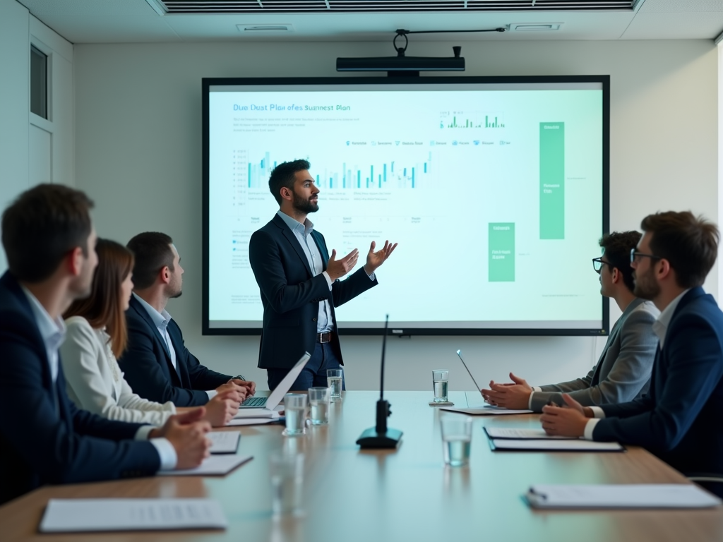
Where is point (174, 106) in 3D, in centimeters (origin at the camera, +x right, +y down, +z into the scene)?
(-128, -113, 530)

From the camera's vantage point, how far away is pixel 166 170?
5.30 meters

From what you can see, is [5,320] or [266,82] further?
[266,82]

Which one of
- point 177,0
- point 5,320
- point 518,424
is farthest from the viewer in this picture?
point 177,0

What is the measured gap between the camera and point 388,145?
5.16 meters

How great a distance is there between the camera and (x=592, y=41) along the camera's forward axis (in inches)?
203

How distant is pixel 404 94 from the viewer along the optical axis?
16.9 feet

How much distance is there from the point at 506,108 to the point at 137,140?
8.25ft

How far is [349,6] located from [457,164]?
1.24m

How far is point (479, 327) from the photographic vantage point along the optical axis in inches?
201

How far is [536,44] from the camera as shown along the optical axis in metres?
5.18

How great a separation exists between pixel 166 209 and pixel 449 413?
10.5ft

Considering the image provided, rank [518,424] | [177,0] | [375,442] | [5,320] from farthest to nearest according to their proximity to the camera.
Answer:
[177,0] > [518,424] > [375,442] > [5,320]

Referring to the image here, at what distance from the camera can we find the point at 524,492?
1598mm

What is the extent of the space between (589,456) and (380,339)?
10.8ft

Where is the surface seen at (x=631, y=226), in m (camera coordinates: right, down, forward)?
(1.79, -0.30, 5.13)

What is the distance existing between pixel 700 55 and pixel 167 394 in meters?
4.23

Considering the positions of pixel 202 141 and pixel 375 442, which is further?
pixel 202 141

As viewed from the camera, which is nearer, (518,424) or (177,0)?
(518,424)

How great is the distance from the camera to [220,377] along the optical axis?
10.8 ft

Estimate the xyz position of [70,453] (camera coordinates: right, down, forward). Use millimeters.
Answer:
(-604, 379, 1605)

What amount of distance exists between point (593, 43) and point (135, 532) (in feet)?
15.5

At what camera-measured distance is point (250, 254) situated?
12.6 feet
